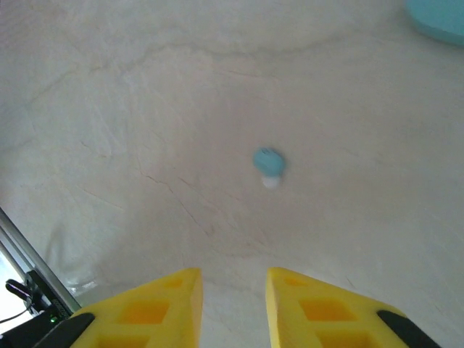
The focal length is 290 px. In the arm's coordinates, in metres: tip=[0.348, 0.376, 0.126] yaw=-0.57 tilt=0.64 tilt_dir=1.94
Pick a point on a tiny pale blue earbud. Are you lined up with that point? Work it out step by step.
Tiny pale blue earbud: at (270, 162)
Spot straight below the gripper: (318, 213)
Gap right in the picture ≈ -0.029 m
Gap up in the picture ≈ 0.034 m
Picture right, in the arm's axes = (cos(yaw), sin(yaw)) = (cos(-0.57), sin(-0.57)) = (0.842, -0.540)
Picture up, in the arm's axes = (-sin(yaw), cos(yaw)) = (0.540, 0.842)
Move = gap right * picture right + gap up * picture up = -0.029 * (0.842, -0.540) + 0.034 * (0.540, 0.842) = (-0.006, 0.044) m
New position = tip + move = (0.348, 0.376) + (-0.006, 0.044) = (0.342, 0.420) m
Length of the move = sqrt((-0.006)^2 + 0.044^2) = 0.044 m
Lined up (within 0.02 m)? 0.044 >= 0.02, so no
